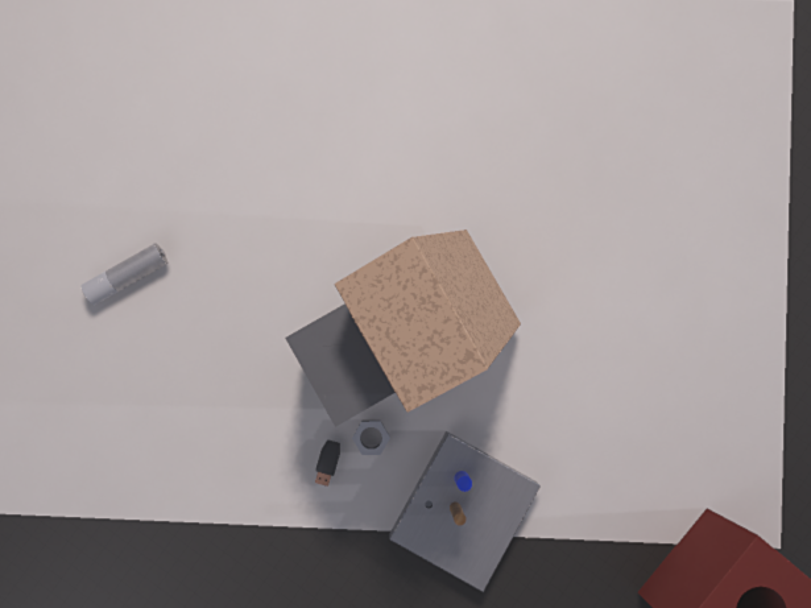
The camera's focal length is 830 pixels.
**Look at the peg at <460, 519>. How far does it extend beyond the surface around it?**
~31 mm

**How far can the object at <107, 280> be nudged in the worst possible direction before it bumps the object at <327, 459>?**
~141 mm

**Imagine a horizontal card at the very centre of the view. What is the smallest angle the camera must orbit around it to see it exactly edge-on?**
~87 deg

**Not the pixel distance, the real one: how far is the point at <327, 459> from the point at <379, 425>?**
~37 mm

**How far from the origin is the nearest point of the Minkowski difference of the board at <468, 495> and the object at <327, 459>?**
~46 mm

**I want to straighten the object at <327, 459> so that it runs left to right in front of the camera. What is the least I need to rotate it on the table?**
~74 deg

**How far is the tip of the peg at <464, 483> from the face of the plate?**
~18 mm

